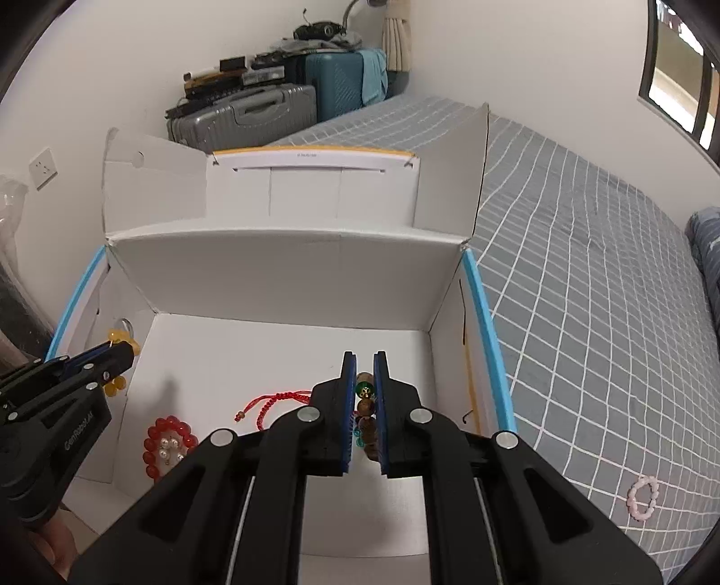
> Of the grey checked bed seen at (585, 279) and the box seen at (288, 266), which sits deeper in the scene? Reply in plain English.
When the grey checked bed seen at (585, 279) and the box seen at (288, 266) are compared by camera distance, the farther is the grey checked bed.
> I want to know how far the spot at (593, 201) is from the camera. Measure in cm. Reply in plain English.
The spot at (593, 201) appears at a camera distance of 60.9 cm.
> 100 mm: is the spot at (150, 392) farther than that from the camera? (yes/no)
yes
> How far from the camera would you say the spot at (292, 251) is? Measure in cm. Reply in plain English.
Relative to the camera, the spot at (292, 251) sits at a depth of 20.3 cm.
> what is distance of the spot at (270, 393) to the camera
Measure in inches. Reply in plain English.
The spot at (270, 393) has a depth from the camera of 9.1 in.
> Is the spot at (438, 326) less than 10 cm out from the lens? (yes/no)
no
